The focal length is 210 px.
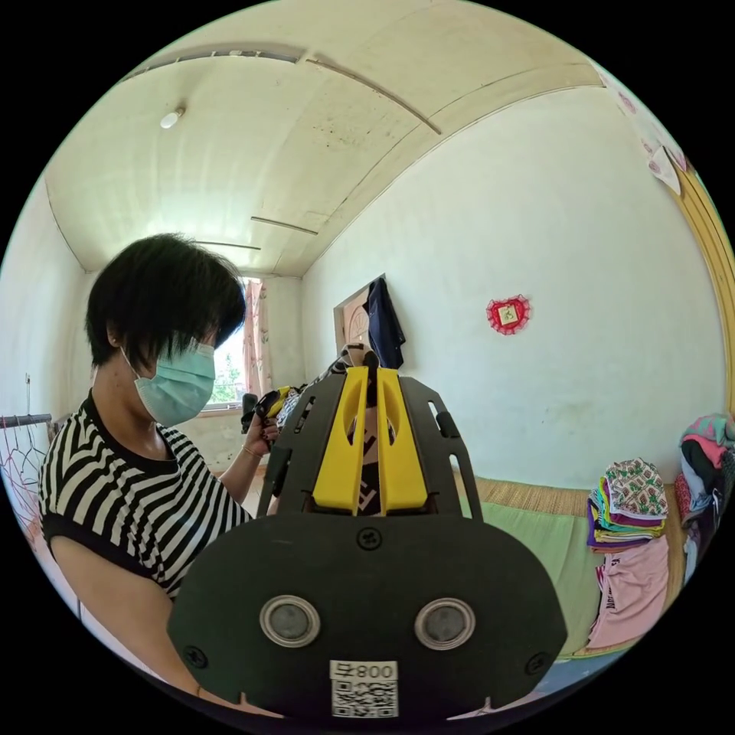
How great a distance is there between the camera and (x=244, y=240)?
9.158 feet

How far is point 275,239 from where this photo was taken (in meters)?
2.98

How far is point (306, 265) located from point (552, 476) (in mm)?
4906

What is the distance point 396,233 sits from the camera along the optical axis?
217.3 cm

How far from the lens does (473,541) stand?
4.2 cm

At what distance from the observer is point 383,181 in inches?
82.44

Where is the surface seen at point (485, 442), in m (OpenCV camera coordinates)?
(0.891, 0.567, 1.509)

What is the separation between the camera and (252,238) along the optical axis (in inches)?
110.13

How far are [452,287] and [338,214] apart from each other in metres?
2.21

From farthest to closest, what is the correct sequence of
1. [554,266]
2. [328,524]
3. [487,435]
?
[487,435]
[554,266]
[328,524]

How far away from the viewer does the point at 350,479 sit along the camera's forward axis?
0.07 metres

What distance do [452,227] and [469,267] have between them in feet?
1.47

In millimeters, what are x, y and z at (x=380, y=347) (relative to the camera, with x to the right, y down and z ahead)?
(91, -237, 2264)

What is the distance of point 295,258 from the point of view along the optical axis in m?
3.70

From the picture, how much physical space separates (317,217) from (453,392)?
3.01m

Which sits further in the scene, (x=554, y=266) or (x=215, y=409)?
(x=215, y=409)

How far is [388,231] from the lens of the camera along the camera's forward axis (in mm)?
2265

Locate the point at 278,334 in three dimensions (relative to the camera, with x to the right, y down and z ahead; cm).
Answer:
(-190.3, -74.0, 414.3)

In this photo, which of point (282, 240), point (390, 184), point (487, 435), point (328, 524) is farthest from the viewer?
point (282, 240)

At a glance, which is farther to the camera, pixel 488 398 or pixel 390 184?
pixel 390 184

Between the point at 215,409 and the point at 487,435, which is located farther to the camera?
the point at 215,409

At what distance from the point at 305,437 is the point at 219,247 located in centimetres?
420.2

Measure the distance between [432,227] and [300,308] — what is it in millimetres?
3446
